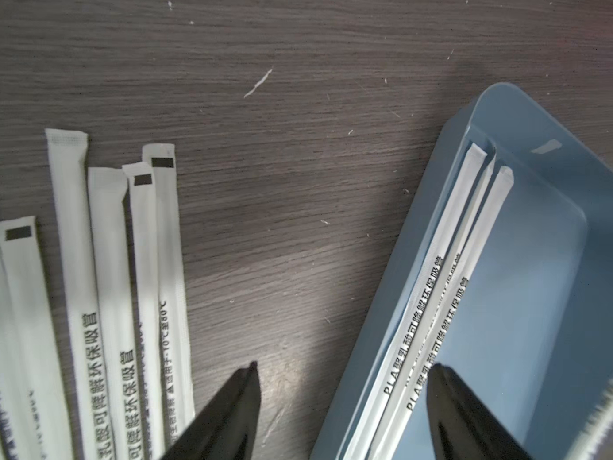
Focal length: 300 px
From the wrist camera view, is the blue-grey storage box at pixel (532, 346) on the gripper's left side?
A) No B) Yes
A)
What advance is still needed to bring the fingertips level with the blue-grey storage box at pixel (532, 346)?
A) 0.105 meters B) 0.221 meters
A)
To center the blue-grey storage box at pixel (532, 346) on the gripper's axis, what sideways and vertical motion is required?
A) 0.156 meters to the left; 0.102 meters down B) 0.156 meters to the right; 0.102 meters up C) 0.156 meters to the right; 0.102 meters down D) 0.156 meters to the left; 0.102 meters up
C)
